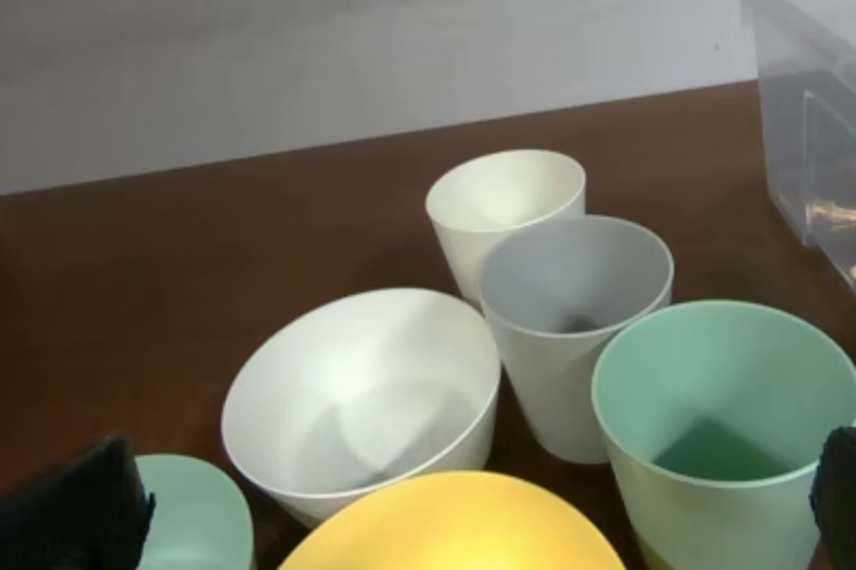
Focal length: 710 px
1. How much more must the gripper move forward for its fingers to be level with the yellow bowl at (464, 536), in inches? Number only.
3.9
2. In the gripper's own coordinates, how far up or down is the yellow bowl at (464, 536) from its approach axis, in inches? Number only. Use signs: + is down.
5.3
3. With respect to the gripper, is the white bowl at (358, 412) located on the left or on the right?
left
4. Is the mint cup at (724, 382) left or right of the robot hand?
right
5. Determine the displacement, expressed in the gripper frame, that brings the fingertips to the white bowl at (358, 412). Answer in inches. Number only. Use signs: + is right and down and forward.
-2.5, 6.5, 7.8
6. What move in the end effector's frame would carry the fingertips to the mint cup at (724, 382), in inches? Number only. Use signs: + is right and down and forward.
3.4, 3.6, 5.2
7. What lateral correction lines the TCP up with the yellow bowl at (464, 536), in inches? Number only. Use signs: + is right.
-0.3
